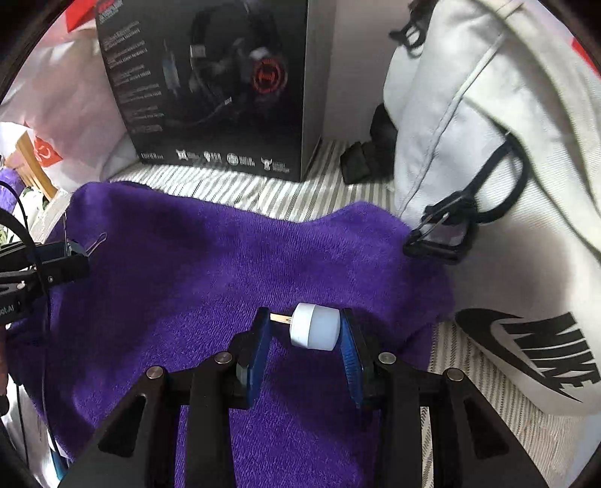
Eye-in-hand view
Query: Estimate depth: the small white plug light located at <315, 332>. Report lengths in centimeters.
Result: 10.4 centimeters
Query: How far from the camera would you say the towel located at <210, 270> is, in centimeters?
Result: 14.5 centimeters
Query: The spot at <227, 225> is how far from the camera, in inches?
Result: 5.2 inches
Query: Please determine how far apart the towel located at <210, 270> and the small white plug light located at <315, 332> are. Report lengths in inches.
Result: 3.3 inches
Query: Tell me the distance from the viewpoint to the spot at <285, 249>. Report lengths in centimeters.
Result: 13.0 centimeters
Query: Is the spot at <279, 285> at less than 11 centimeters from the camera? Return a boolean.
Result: false
